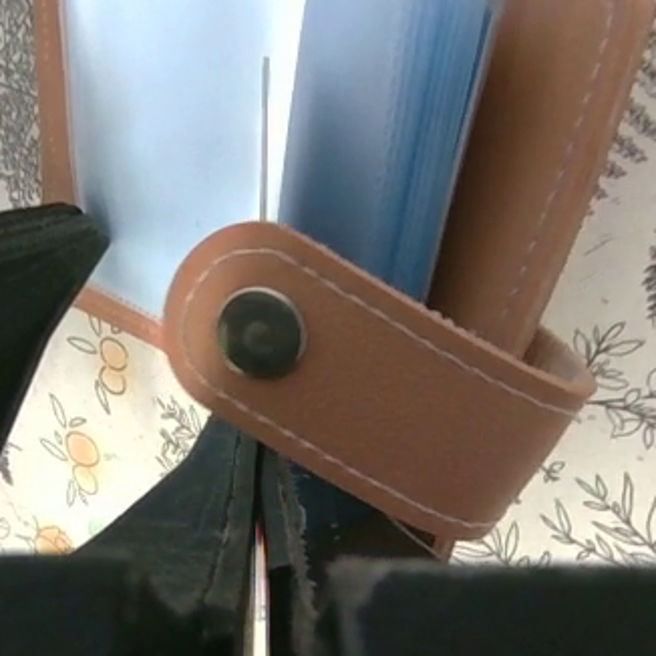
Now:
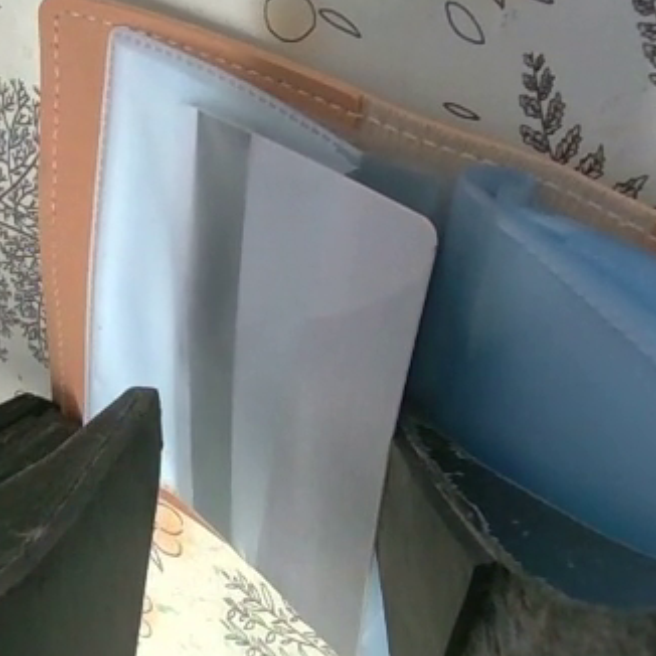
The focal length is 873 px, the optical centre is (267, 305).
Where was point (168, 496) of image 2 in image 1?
[116, 329]
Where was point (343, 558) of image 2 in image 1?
hidden
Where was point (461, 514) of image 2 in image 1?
on the gripper
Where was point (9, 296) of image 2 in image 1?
out of view
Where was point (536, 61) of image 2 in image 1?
out of view
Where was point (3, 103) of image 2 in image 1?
out of view
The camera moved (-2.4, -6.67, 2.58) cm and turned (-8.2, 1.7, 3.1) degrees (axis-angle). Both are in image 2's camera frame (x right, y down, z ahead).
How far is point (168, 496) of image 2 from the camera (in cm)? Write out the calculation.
Match in image 1: (116, 329)
Lens distortion: small
Corrected for the turn = (116, 329) rotated by (8.2, -1.7, -3.1) degrees = (86, 212)
Parallax in y = 212 − 496 = -284 px
Pixels from centre = 212 − 305 = -93 px
Depth = (focal length × move down − pixels from centre × move ahead) ÷ parallax = (873 × (-6.67) − (-93) × 2.58) ÷ (-284) = (-5822.91 − (-239.94)) ÷ (-284) = -5582.97 ÷ (-284) = 19.7 cm
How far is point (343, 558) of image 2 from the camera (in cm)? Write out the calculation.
Match in image 1: hidden, so can't triangulate
Estimated depth ≈ 14.8 cm
